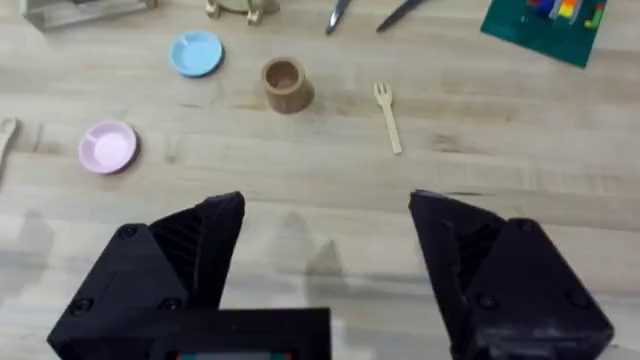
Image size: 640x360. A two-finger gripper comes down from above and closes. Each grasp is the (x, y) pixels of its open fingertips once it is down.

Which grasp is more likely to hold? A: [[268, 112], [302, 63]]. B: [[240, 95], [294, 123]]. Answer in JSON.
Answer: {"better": "A", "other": "slips"}

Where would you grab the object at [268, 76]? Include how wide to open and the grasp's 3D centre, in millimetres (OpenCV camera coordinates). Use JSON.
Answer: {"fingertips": [[258, 93], [314, 80]], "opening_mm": 80, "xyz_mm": [-53, -122, 509]}

